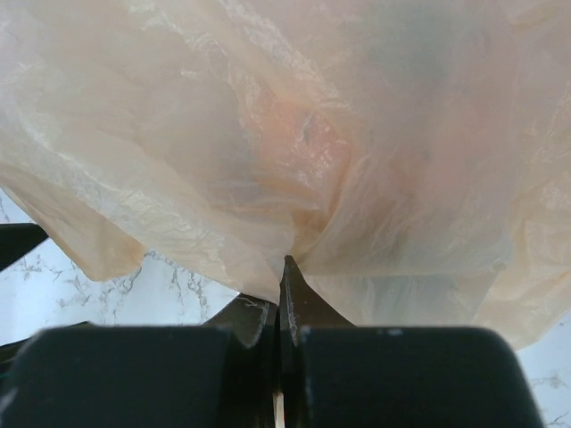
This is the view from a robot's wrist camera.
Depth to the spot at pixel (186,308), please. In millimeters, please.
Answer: 305
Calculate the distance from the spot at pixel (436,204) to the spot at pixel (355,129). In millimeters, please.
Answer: 68
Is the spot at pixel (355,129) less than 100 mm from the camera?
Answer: No
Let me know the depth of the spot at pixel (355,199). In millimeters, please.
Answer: 201
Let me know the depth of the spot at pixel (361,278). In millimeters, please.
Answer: 219
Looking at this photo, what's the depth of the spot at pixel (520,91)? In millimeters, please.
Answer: 216
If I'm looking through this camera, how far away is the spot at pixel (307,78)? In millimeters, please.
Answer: 205
